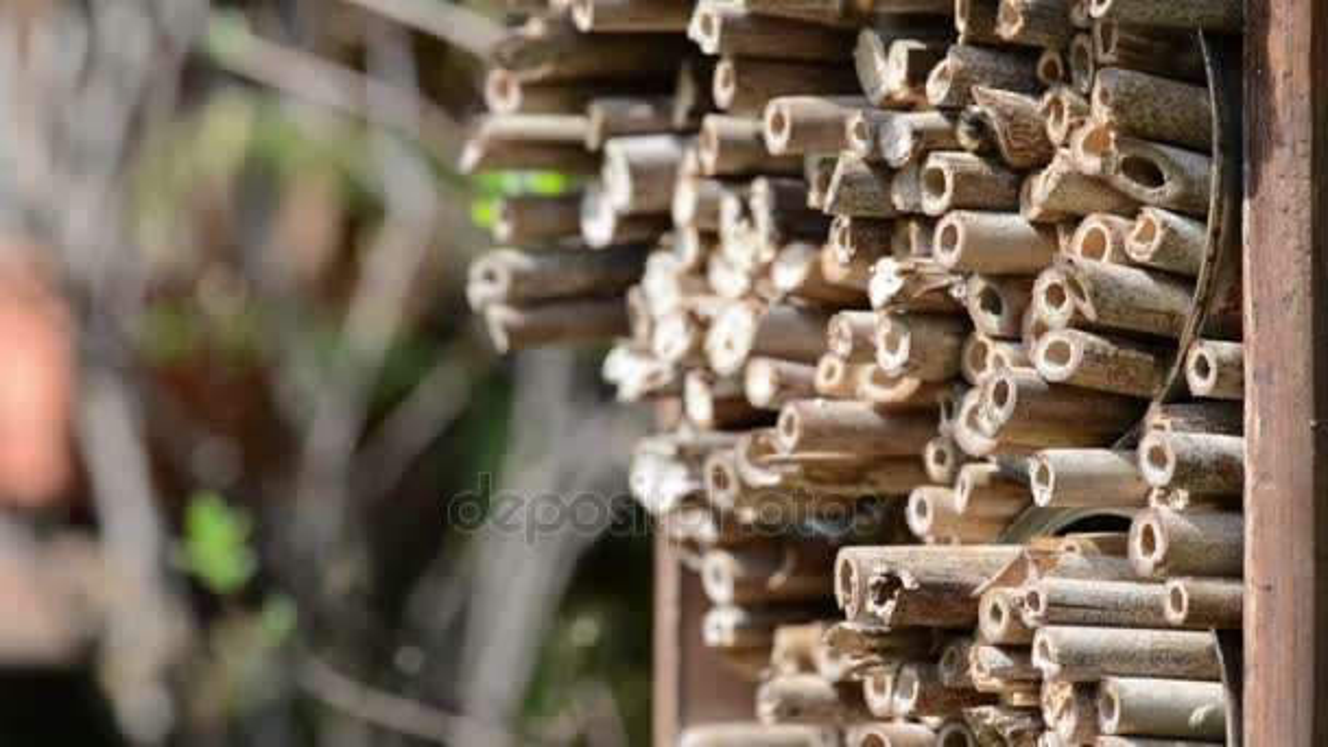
**what is distance between the cut bamboo cane at (1123, 654) and the green leaf at (217, 542)**
22.2 inches

**What's the minimum gripper opening that fits around the green leaf at (217, 542)?**
1.0 inches

**Determine the physical width of the cut bamboo cane at (1123, 654).**
0.4 inches

**Which one is deeper in the image, the green leaf at (217, 542) or the cut bamboo cane at (1123, 654)?**
The green leaf

